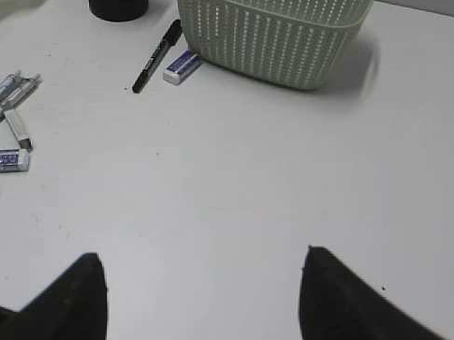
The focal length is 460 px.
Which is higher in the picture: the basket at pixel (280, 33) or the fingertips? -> The basket at pixel (280, 33).
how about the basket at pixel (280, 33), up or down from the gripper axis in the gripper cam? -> Up.
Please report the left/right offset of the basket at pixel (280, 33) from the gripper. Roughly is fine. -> Right by 8 cm.
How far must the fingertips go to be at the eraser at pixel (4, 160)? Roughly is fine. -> Approximately 36 cm.
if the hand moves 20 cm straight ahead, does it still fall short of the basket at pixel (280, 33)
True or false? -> True.
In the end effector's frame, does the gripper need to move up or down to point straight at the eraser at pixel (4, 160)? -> Down.
